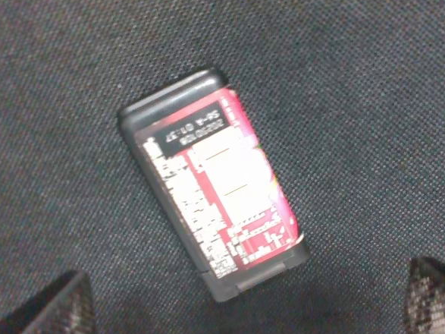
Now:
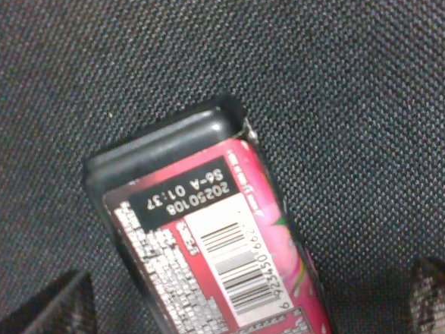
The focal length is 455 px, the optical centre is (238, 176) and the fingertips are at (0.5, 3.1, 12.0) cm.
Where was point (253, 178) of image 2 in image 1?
[239, 115]
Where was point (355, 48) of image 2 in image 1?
[301, 26]
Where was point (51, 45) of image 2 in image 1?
[70, 32]
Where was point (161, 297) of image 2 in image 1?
[178, 206]
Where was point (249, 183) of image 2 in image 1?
[237, 119]
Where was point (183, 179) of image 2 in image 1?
[191, 119]
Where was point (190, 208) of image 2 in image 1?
[197, 139]
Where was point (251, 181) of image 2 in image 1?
[238, 117]
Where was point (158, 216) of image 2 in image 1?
[174, 146]
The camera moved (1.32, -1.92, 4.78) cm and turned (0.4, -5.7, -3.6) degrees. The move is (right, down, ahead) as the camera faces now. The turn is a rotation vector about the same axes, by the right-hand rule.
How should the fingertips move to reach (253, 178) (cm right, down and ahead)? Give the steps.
Same point in image 1: (239, 115)
Lens distortion: small
With the camera's turn undone = (239, 115) rotated by (-0.4, 5.7, 3.6) degrees = (288, 120)
Disparity in y = 120 − 178 = -58 px
Pixels from centre = 120 − 176 = -56 px
Depth = (focal length × move down − pixels from centre × move ahead) / disparity = (455 × (-1.92) − (-56) × 4.78) / (-58) = (-873.6 − (-267.68)) / (-58) = -605.92 / (-58) = 10.4 cm
Right of the camera = (x − centre x) × depth / focal length = (253 − 238) × 10.4 / 455 = 0.3 cm
Down from the camera = (y − centre y) × depth / focal length = (178 − 176) × 10.4 / 455 = 0.0 cm
From the fingertips = (right, down, depth) − fingertips = (0.3, 0.0, 10.4) − (0.5, 3.1, 12.0) = (-0.2, -3.1, -1.6) cm
Would closing now pinch that exact spot? no
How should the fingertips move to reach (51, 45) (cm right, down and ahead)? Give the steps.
Same point in image 1: (70, 32)
Lens distortion: small
With the camera's turn undone = (70, 32) rotated by (-0.4, 5.7, 3.6) degrees = (129, 31)
Disparity in x = 129 − 51 = 78 px
Pixels from centre = 129 − 238 = -109 px
Depth = (focal length × move right − pixels from centre × move ahead) / disparity = (455 × 1.32 − (-109) × 4.78) / 78 = (600.6 − (-521.02)) / 78 = 1121.62 / 78 = 14.4 cm
Right of the camera = (x − centre x) × depth / focal length = (51 − 238) × 14.4 / 455 = -5.9 cm
Down from the camera = (y − centre y) × depth / focal length = (45 − 176) × 14.4 / 455 = -4.1 cm
From the fingertips = (right, down, depth) − fingertips = (-5.9, -4.1, 14.4) − (0.5, 3.1, 12.0) = (-6.4, -7.2, 2.4) cm
Would closing now pinch that exact spot? no
